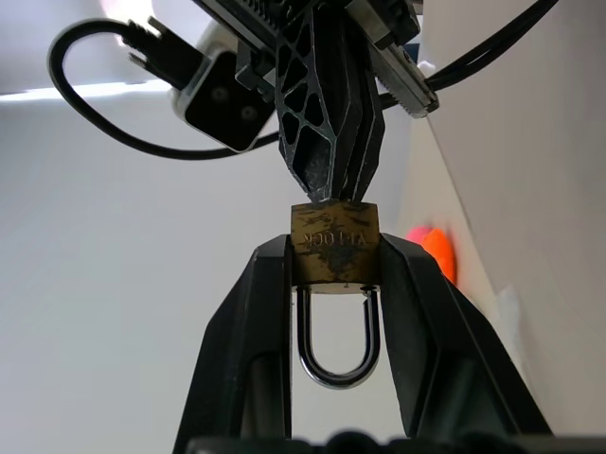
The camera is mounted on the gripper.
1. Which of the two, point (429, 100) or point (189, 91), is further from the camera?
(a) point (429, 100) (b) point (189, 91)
(b) point (189, 91)
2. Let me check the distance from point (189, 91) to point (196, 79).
0.6 cm
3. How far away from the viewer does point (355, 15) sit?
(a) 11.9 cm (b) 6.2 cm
(a) 11.9 cm
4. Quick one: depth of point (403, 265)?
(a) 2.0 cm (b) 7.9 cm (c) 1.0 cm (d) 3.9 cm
(b) 7.9 cm
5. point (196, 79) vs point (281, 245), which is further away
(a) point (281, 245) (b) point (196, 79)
(b) point (196, 79)
